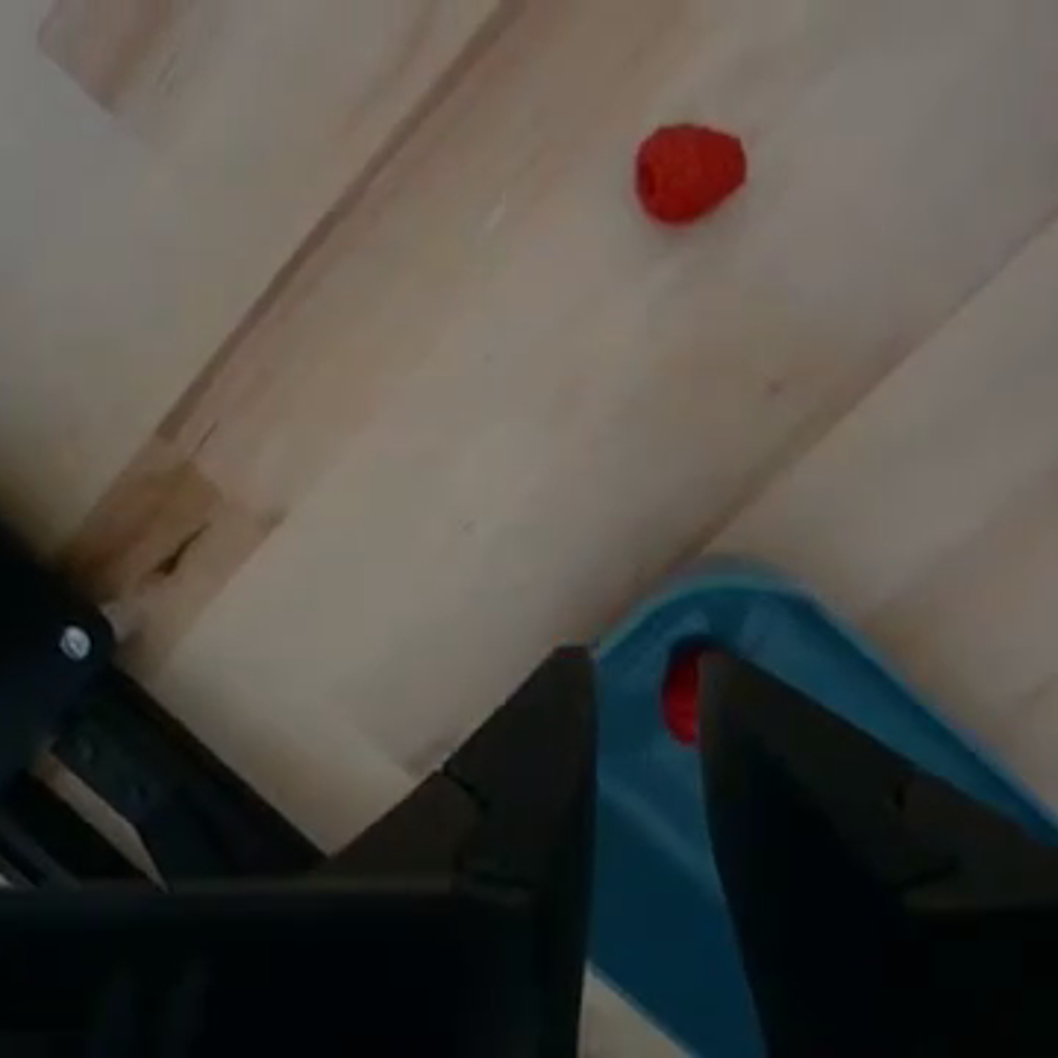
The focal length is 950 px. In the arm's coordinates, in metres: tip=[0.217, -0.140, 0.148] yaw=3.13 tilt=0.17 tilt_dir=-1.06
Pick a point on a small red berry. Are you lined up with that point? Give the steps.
Small red berry: pixel (692, 160)
Where the gripper would land: (646, 491)
Gap right in the picture: about 0.010 m
Gap up in the picture: about 0.083 m
Picture right, in the arm's axes = (cos(yaw), sin(yaw)) = (cos(3.13), sin(3.13)) = (-1.000, 0.012)
Picture up, in the arm's axes = (-sin(yaw), cos(yaw)) = (-0.012, -1.000)
Move = gap right * picture right + gap up * picture up = 0.010 * (-1.000, 0.012) + 0.083 * (-0.012, -1.000) = (-0.011, -0.083) m
New position = tip + move = (0.217, -0.140) + (-0.011, -0.083) = (0.206, -0.223) m
Distance to move = sqrt((-0.011)^2 + (-0.083)^2) = 0.084 m
Lined up (within 0.02 m)? 0.084 >= 0.02, so no
